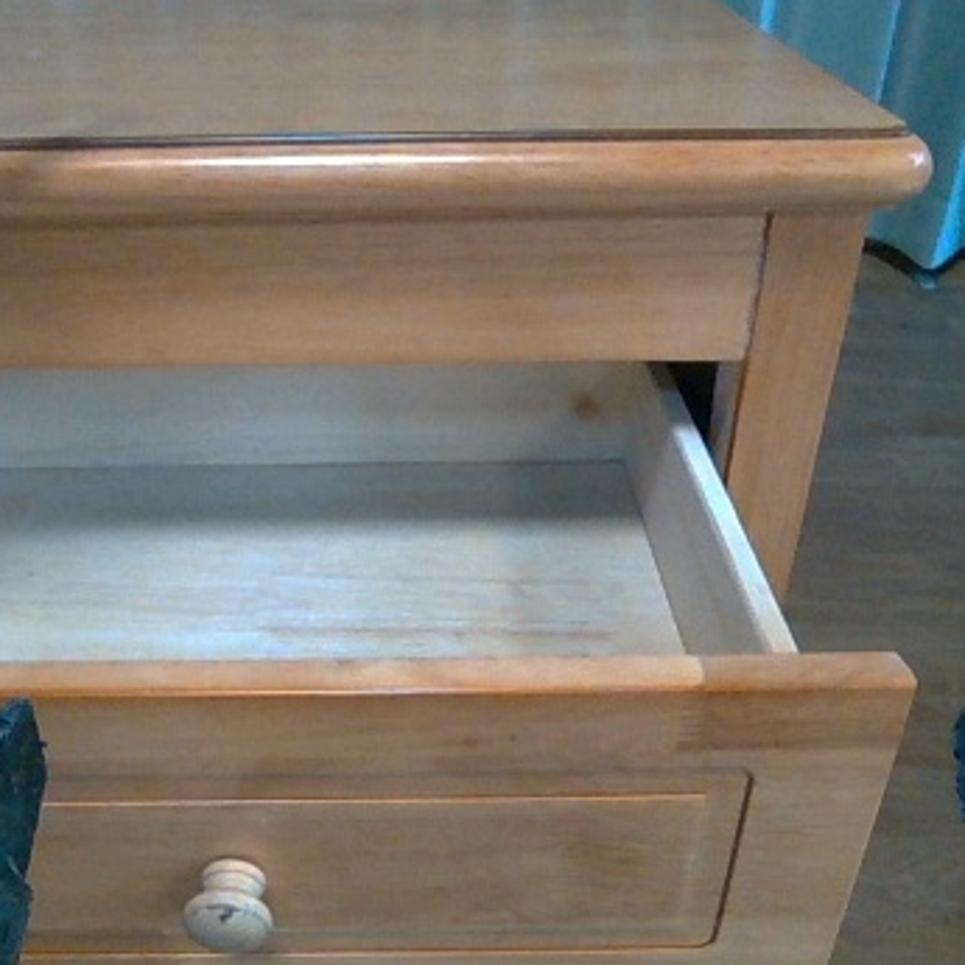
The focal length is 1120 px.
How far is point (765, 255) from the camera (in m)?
0.413
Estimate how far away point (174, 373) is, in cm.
54.3
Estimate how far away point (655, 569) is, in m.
0.499
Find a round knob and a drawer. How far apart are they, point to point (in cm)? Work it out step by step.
Round knob: pixel (230, 902), depth ~ 30.6 cm
Drawer: pixel (418, 840), depth ~ 31.8 cm
Offset in the image plane ~ 5.4 cm
Depth offset = 31.8 - 30.6 = 1.2 cm
Distance = sqrt(offset in the image plane**2 + depth offset**2) = sqrt(5.4**2 + 1.2**2) = 5.5 cm
